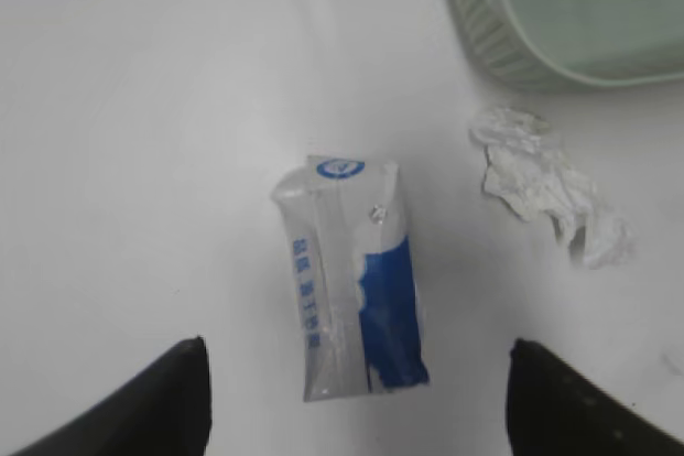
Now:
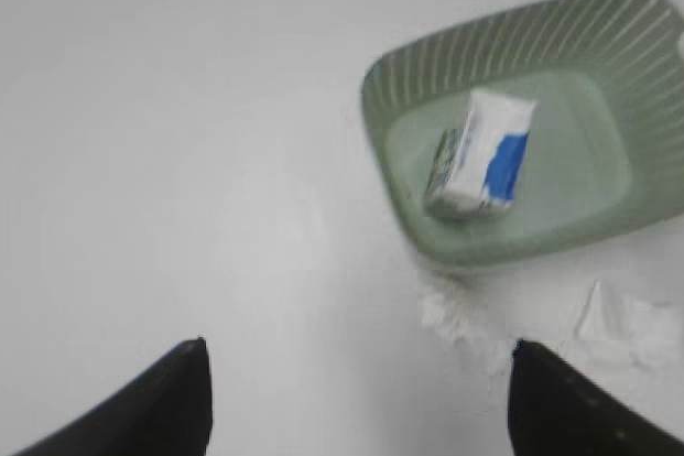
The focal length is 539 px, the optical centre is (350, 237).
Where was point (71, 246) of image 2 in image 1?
out of view
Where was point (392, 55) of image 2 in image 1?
out of view
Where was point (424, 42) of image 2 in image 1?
out of view
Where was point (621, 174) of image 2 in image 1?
out of view
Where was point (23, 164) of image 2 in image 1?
out of view
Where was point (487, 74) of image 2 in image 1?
out of view
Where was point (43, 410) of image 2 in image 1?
out of view
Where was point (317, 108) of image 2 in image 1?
out of view
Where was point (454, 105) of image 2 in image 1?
out of view
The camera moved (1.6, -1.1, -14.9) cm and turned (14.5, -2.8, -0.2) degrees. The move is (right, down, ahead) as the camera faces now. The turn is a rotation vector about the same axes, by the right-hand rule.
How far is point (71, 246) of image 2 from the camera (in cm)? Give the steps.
Same point in image 1: out of view, so can't triangulate
Estimated depth: about 40.3 cm
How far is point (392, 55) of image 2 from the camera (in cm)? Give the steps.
Same point in image 1: out of view, so can't triangulate
Estimated depth: about 33.0 cm
